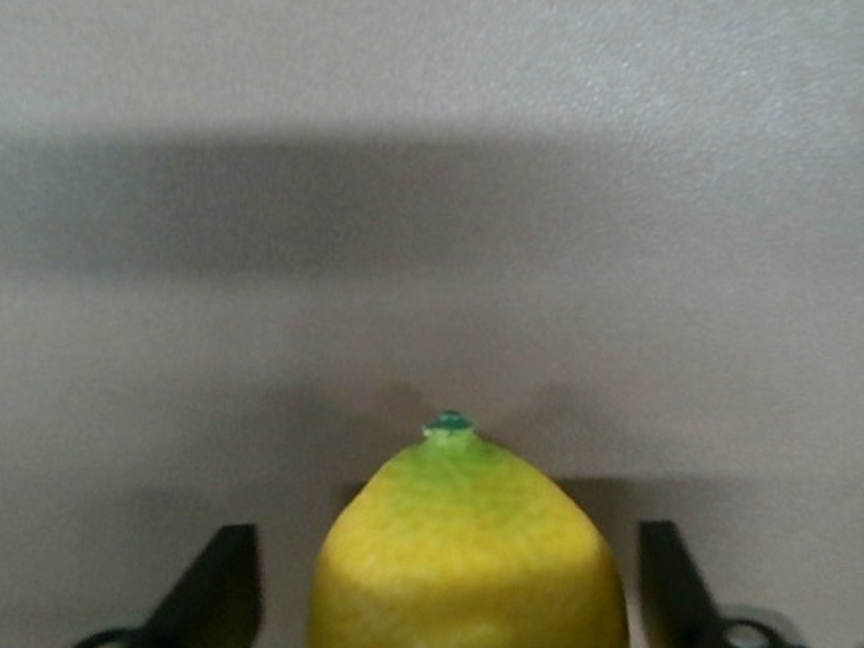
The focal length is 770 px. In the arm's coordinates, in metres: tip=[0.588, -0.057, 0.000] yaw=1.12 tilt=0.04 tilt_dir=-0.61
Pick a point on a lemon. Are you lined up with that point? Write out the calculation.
Lemon: at (466, 599)
Going straight down, the gripper lands at: (449, 543)
Error right in the image ≈ 0.006 m
Error up in the image ≈ 0.014 m, ignoring height (the point only appears below the landing spot because of the viewpoint)
Image right, in the arm's axes = (cos(yaw), sin(yaw)) = (cos(1.12), sin(1.12)) = (0.436, 0.900)
Image up, in the arm's axes = (-sin(yaw), cos(yaw)) = (-0.900, 0.436)
Move = error right × image right + error up × image up = 0.006 × (0.436, 0.900) + 0.014 × (-0.900, 0.436) = (-0.010, 0.012) m
Target = tip + move = (0.588, -0.057) + (-0.010, 0.012) = (0.578, -0.045) m
Length of the move = √((-0.010)² + 0.012²) = 0.016 m
Lined up (within 0.02 m)? 0.016 < 0.02, so yes
